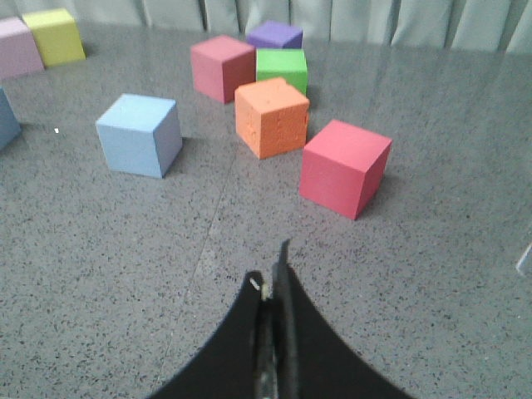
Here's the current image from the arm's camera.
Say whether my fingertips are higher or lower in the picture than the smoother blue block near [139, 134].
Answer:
lower
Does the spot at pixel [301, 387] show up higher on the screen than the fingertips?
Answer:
no
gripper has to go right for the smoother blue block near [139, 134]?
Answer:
no
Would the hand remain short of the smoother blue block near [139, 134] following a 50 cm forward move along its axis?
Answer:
no
